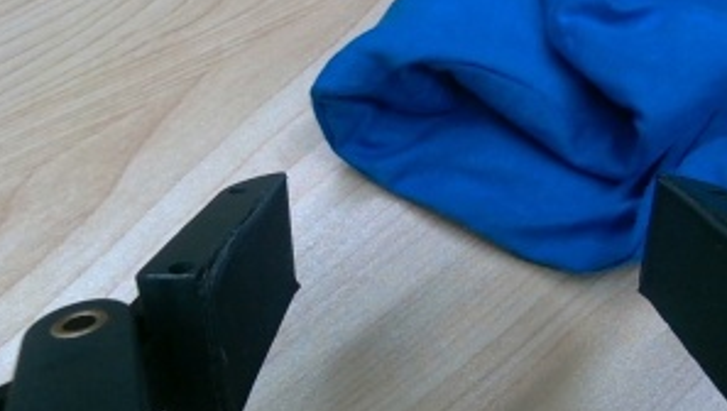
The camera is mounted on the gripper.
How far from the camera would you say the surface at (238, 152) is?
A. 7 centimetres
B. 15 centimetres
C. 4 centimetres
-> B. 15 centimetres
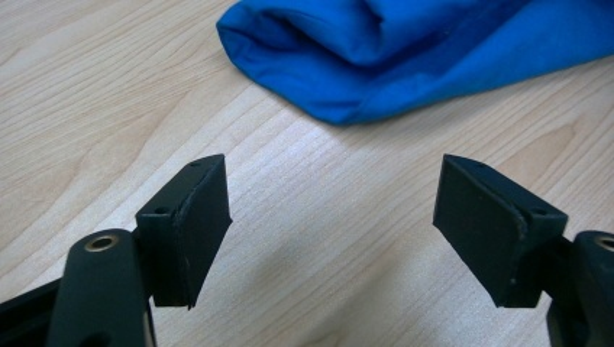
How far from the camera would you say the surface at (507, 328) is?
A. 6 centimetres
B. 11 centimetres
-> B. 11 centimetres
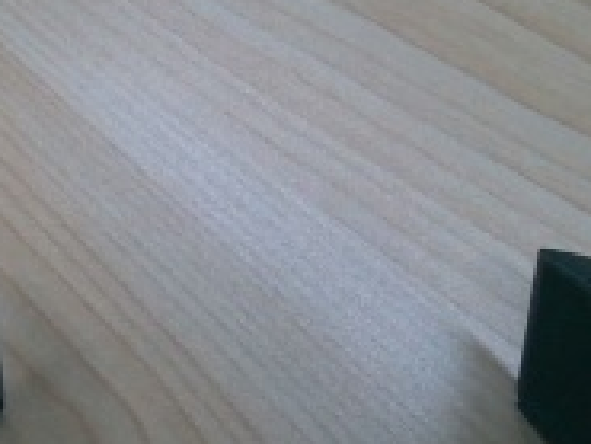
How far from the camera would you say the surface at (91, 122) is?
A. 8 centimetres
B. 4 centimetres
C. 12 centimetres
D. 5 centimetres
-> C. 12 centimetres
